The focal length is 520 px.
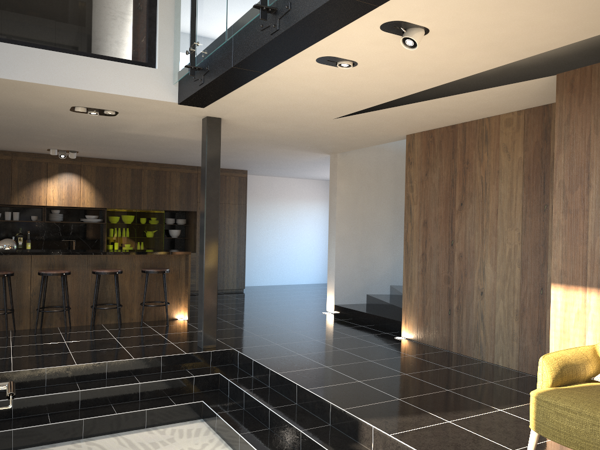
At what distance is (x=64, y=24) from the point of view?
2528cm

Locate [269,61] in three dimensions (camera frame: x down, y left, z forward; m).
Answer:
(-1.29, 0.23, 3.93)

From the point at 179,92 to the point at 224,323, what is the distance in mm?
3587

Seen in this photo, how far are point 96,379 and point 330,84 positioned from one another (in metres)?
3.73

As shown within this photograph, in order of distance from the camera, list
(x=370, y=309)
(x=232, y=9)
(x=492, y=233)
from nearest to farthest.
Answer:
(x=232, y=9) < (x=492, y=233) < (x=370, y=309)

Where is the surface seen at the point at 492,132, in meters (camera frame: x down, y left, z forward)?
(-1.09, -2.10, 5.68)

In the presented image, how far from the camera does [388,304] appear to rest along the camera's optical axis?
795 centimetres

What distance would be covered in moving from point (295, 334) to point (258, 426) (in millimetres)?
2384

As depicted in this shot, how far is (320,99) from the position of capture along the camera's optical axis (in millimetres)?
5113

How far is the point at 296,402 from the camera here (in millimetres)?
4736

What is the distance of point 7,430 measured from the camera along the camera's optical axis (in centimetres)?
444

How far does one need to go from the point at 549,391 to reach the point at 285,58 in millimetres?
2836

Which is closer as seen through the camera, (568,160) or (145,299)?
(568,160)

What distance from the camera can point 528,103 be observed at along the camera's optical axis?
200 inches

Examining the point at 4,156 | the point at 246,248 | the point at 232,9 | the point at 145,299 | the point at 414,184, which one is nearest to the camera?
the point at 232,9

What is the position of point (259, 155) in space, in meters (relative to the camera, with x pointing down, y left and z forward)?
(-1.35, 0.72, 9.17)

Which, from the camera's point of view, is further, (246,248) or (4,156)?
(246,248)

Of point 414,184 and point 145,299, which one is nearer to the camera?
point 414,184

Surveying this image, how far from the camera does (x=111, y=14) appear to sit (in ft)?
77.1

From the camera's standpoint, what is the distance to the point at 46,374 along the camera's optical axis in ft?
16.7

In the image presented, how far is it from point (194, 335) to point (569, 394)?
4812 millimetres

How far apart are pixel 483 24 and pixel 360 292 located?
243 inches

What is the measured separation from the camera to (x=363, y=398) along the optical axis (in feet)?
14.4
